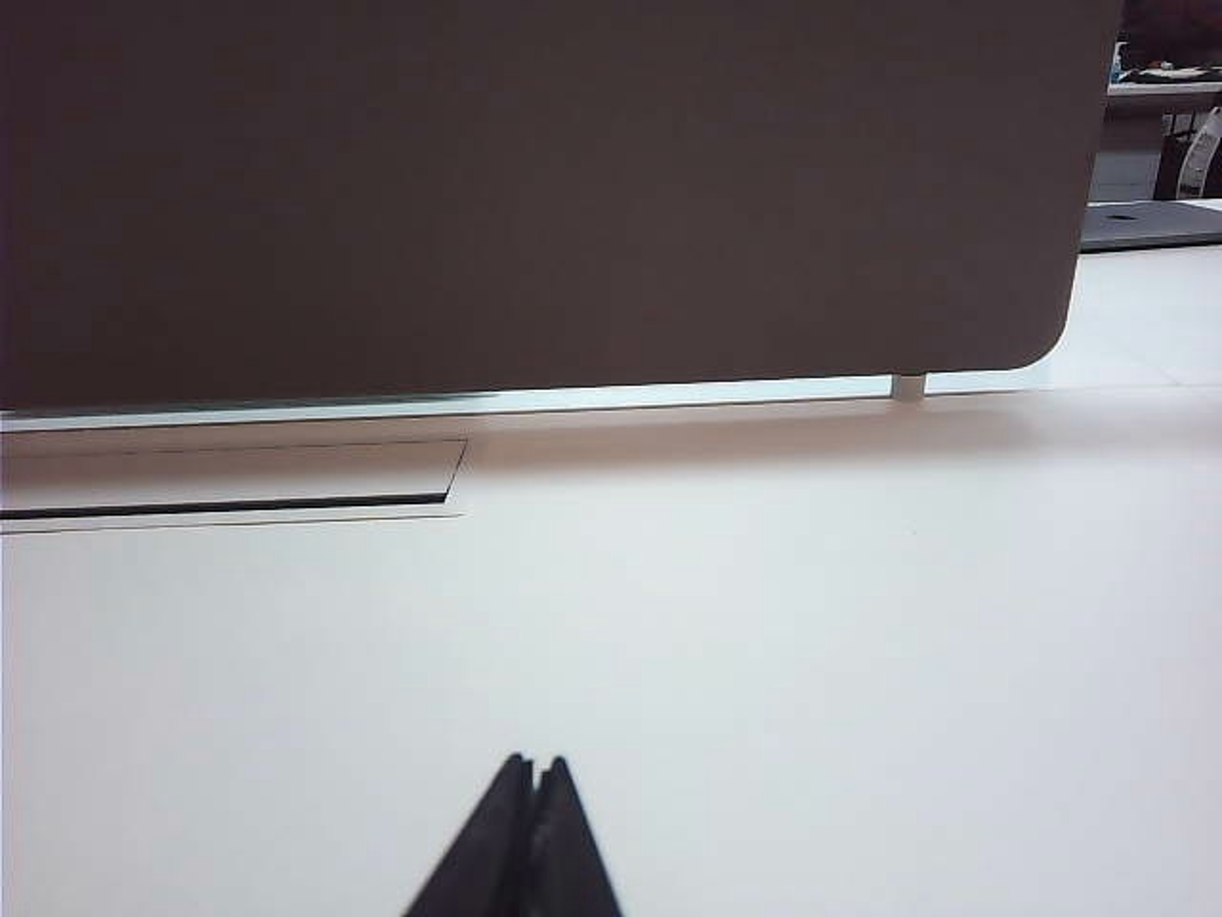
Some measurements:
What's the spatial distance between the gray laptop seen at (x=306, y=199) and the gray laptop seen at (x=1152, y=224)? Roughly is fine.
104 centimetres
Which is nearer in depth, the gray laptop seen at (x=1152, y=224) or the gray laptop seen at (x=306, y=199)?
the gray laptop seen at (x=306, y=199)
